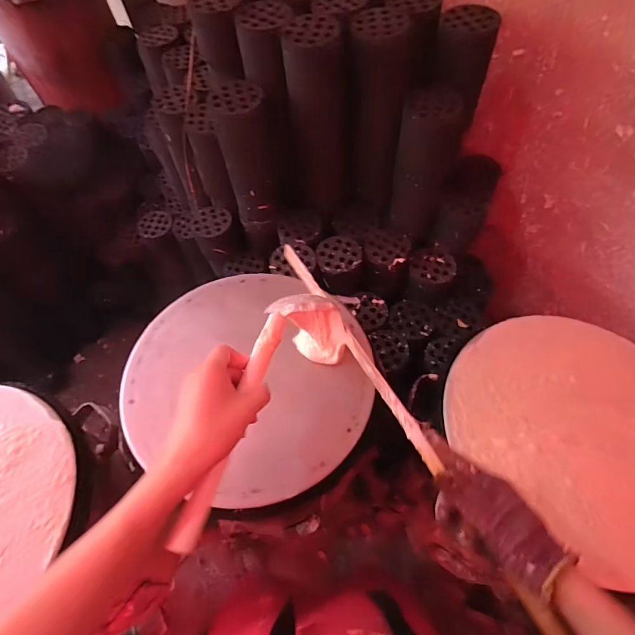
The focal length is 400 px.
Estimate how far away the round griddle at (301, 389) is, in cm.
61.0
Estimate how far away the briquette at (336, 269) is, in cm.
90.0
